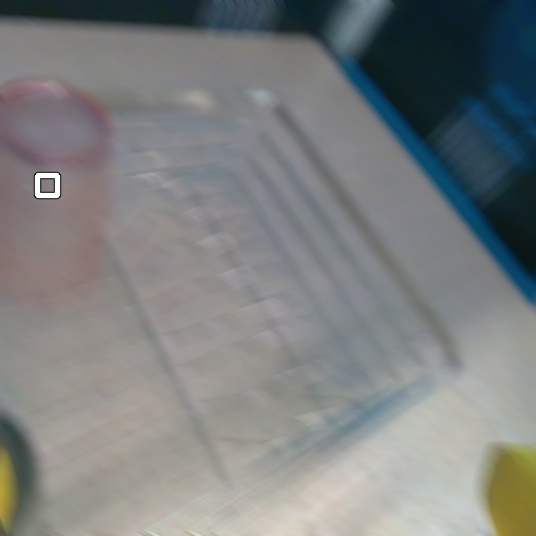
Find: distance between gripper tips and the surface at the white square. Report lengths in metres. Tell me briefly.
Around 0.219 m, I'd say.
